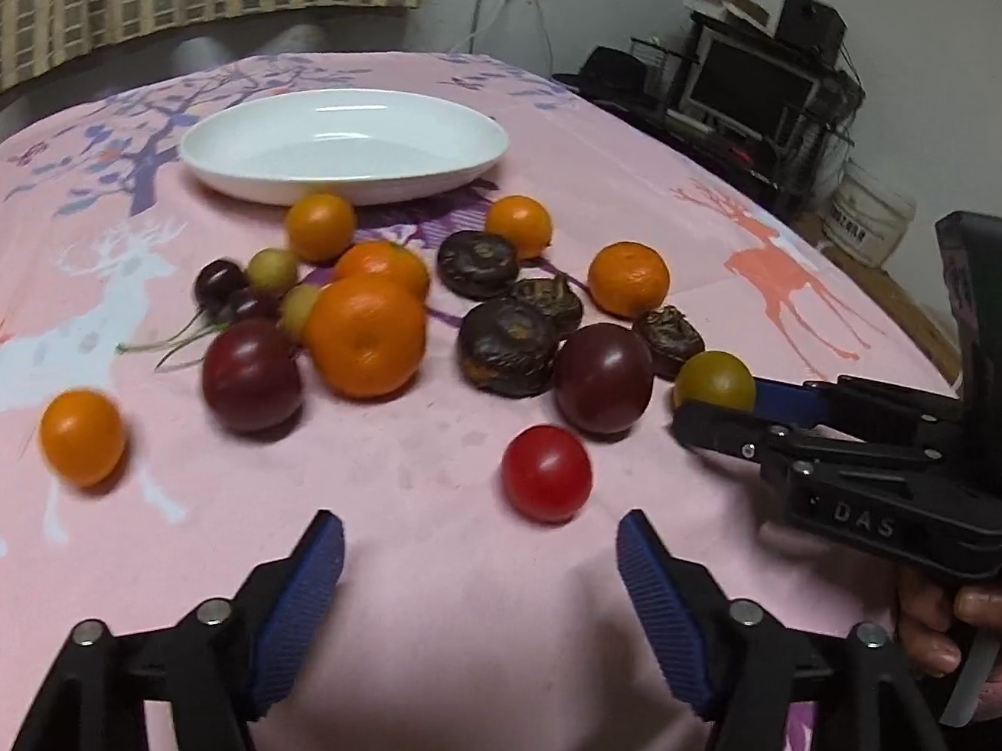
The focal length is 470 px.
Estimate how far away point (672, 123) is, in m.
1.007
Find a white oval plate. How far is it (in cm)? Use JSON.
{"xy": [363, 146], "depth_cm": 34.7}
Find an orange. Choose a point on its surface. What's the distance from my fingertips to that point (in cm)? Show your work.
Where the fingertips would meet: at (477, 523), depth ≈ 13.1 cm
Orange: at (363, 333), depth ≈ 15.6 cm
Forward = object depth − fingertip depth = 15.6 − 13.1 = 2.5 cm
Right of the fingertips ≈ -3.9 cm
Down from the fingertips ≈ -5.7 cm
Distance = √(forward² + right² + down²) = √(2.5² + (-3.9)² + (-5.7)²) = 7.3 cm
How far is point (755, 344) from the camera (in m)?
0.245
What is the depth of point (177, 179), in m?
0.277
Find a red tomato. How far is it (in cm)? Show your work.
Location: (546, 468)
Edges: (546, 425), (546, 522)
Size in the image = 522 − 425 = 97 px
Real size ≈ 3.1 cm
Distance from the camera = focal length × real size ÷ size in the image = 470 × 3.1 ÷ 97 = 15.0 cm
